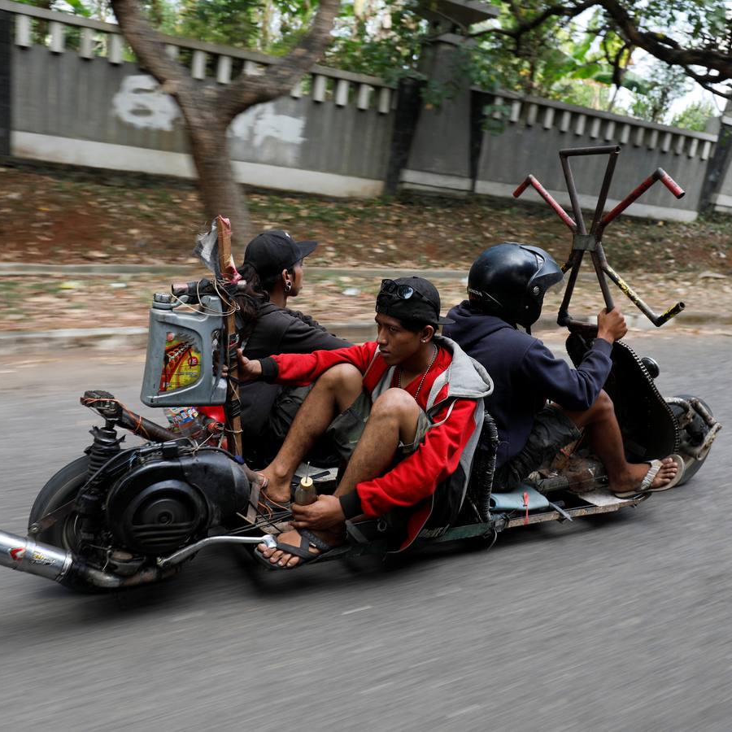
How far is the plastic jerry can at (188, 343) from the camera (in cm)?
268.6
